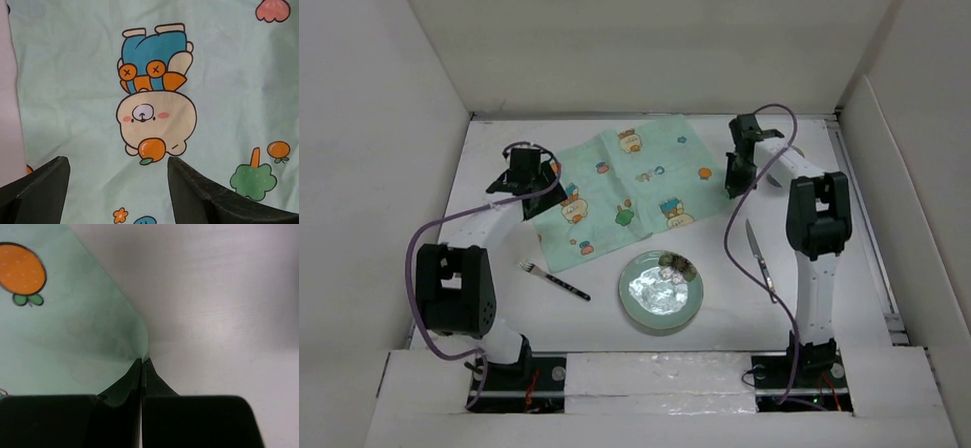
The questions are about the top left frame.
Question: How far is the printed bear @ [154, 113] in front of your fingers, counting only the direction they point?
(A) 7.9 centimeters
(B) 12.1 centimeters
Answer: A

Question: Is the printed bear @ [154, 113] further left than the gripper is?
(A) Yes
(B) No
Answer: B

